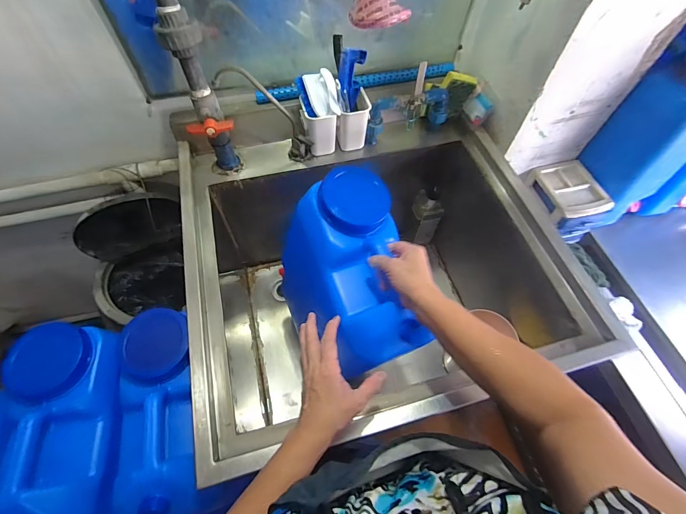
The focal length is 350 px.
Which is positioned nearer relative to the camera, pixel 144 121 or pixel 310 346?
pixel 310 346

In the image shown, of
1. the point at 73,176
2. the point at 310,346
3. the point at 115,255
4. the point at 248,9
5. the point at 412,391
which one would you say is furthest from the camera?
the point at 115,255

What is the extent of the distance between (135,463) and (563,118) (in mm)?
1063

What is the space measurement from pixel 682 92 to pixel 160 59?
111.4cm

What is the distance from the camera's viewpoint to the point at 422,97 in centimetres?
77.6

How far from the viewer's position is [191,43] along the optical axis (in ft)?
1.94

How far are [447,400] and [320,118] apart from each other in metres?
0.59

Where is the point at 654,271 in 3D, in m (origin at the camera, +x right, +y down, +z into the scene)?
(1.070, 0.049, 1.199)

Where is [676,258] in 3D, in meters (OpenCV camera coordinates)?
(1.103, 0.005, 1.155)

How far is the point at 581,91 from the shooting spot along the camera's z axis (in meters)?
0.75

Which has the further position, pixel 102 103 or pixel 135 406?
pixel 102 103

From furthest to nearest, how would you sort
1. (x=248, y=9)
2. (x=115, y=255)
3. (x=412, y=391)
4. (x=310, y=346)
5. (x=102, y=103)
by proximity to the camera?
(x=115, y=255) → (x=102, y=103) → (x=248, y=9) → (x=412, y=391) → (x=310, y=346)

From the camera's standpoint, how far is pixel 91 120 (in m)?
0.79

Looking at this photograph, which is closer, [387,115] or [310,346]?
[310,346]

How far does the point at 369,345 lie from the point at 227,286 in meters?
0.73

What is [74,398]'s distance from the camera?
23.06 inches

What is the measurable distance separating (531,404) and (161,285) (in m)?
1.07

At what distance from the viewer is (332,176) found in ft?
1.89

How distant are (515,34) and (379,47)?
286 millimetres

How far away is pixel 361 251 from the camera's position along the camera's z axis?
58.1 cm

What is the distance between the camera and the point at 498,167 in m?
0.81

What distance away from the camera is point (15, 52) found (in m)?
0.67

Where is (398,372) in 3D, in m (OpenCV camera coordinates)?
(0.154, 0.323, 0.975)
